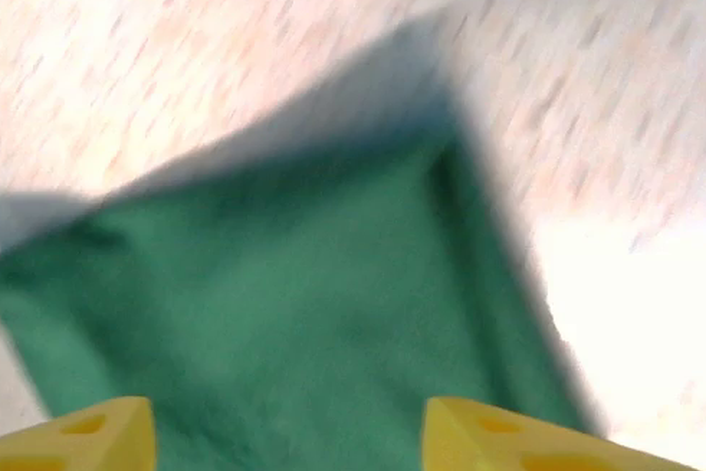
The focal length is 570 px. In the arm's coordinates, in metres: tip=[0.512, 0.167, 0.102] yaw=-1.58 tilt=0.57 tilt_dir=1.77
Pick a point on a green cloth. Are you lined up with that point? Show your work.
Green cloth: at (288, 303)
Spot straight below the gripper: (445, 207)
Offset right in the picture ≈ -0.045 m
Offset up in the picture ≈ -0.048 m
Picture right, in the arm's axes = (cos(yaw), sin(yaw)) = (cos(-1.58), sin(-1.58)) = (-0.009, -1.000)
Picture up, in the arm's axes = (-sin(yaw), cos(yaw)) = (1.000, -0.009)
Move = offset right · picture right + offset up · picture up = -0.045 · (-0.009, -1.000) + (-0.048) · (1.000, -0.009) = (-0.048, 0.045) m
Target = tip + move = (0.512, 0.167) + (-0.048, 0.045) = (0.464, 0.212) m
Length of the move = √((-0.048)² + 0.045²) = 0.066 m
Lined up (within 0.02 m)? 0.066 ≥ 0.02, so no
